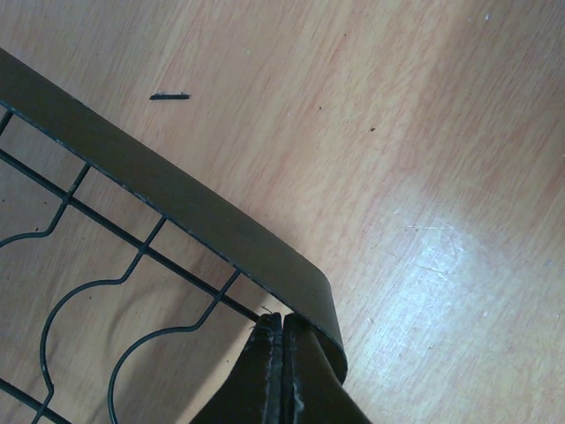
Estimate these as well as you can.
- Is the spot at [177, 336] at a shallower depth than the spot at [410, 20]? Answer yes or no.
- No.
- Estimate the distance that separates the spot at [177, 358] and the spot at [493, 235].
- Close to 6.2 inches.
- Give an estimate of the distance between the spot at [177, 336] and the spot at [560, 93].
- About 7.9 inches, straight-line.
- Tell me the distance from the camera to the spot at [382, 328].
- 6.3 inches or so.
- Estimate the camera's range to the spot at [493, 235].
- Somewhere near 6.0 inches.
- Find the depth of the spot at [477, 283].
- Close to 6.1 inches.
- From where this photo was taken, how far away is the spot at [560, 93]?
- Depth: 5.6 inches.
